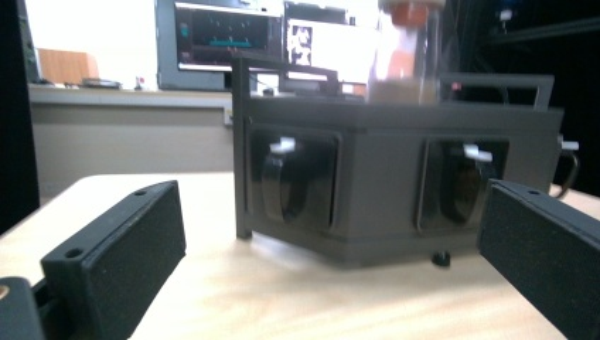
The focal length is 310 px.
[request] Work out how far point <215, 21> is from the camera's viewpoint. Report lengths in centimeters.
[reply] 172.7
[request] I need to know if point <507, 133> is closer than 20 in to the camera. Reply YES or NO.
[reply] YES
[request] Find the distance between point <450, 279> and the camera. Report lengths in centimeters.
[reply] 24.5
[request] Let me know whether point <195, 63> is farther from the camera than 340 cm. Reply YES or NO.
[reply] NO
